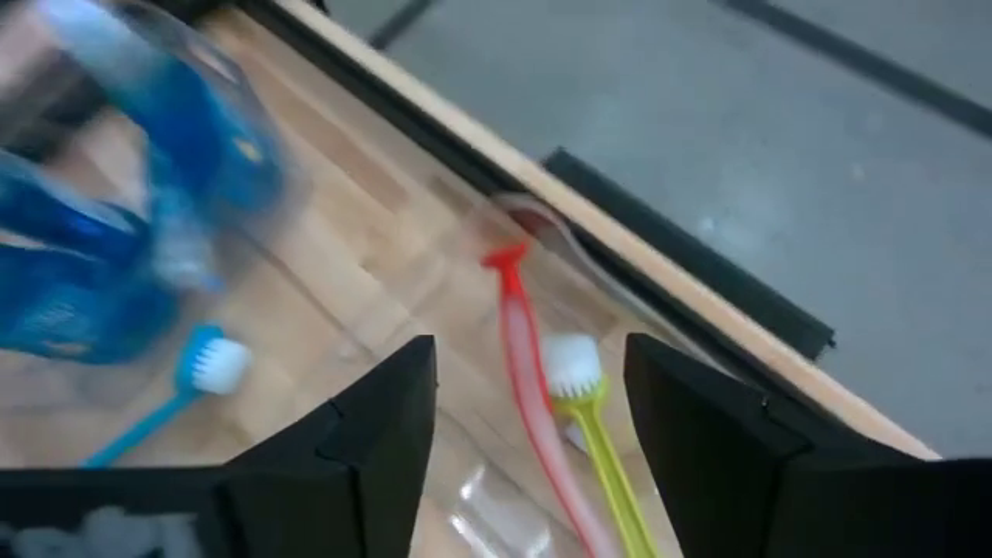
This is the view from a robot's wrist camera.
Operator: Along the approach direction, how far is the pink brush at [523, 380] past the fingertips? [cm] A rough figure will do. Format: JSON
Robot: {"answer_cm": 14}
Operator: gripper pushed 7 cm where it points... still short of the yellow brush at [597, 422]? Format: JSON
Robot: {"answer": true}
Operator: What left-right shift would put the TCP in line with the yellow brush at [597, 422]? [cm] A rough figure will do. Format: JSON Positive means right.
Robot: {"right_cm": 5}
